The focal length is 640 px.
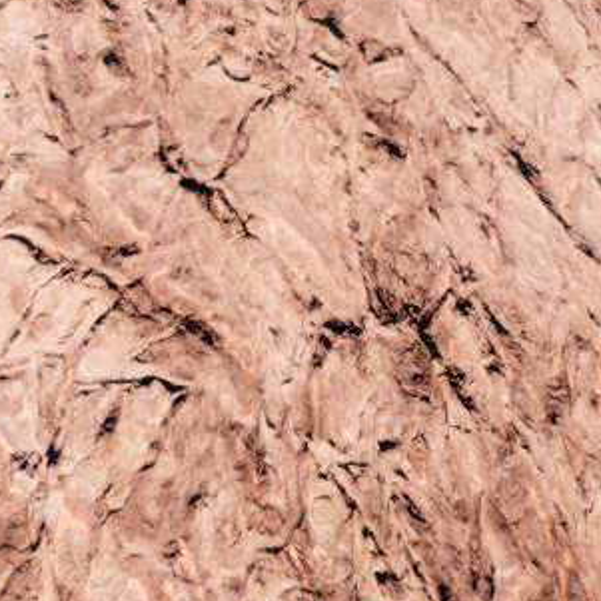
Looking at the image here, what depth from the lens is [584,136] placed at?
4712 millimetres

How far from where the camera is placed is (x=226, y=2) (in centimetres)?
452

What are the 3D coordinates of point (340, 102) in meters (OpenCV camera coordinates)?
(0.26, -1.37, 4.31)

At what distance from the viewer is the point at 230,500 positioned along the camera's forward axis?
312cm

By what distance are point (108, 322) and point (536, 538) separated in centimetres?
241

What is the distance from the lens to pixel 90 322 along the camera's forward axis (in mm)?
3353

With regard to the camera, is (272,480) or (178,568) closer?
(178,568)

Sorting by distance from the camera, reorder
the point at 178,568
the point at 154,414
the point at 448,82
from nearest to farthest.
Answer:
1. the point at 178,568
2. the point at 154,414
3. the point at 448,82

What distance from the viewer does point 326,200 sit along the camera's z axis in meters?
3.99

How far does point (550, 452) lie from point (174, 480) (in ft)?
6.61

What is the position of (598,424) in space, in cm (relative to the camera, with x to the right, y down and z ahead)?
(163, 66, 387)

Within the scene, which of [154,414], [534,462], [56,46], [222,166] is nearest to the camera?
[154,414]

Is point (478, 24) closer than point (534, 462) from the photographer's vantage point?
No

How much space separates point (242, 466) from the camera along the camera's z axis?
3204 mm

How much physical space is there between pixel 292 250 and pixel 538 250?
1602 mm

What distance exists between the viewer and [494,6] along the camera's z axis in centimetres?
493

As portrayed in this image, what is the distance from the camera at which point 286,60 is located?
4.37 m

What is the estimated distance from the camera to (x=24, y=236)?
349cm

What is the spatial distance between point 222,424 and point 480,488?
53.4 inches

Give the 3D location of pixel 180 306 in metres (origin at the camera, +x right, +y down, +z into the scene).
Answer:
(-0.67, 0.02, 3.48)

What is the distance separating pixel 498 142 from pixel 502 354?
153cm

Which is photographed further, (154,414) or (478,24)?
(478,24)

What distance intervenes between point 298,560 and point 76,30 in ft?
12.1
